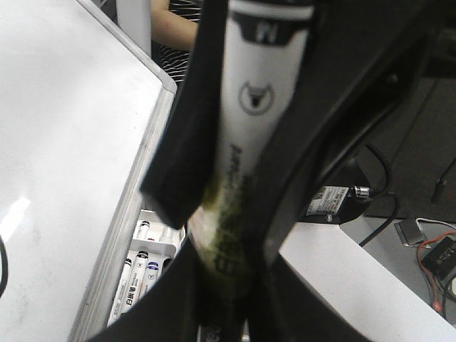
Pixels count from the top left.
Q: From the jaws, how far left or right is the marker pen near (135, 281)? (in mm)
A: 101 mm left, approximately.
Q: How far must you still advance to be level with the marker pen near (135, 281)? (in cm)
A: About 22.7 cm.
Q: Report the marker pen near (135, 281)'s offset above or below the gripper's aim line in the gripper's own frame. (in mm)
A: It's 198 mm down in the gripper's frame.
